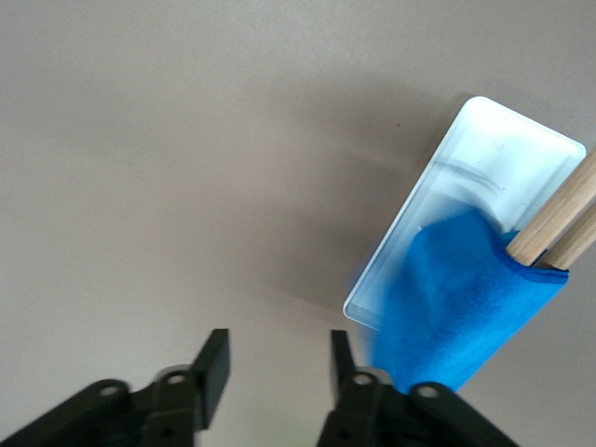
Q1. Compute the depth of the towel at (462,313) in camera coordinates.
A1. The towel at (462,313) sits about 22.1 cm away.

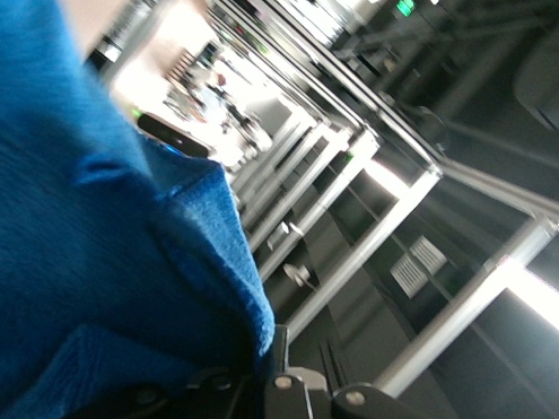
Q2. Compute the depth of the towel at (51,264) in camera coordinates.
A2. The towel at (51,264) sits about 12.0 cm away.

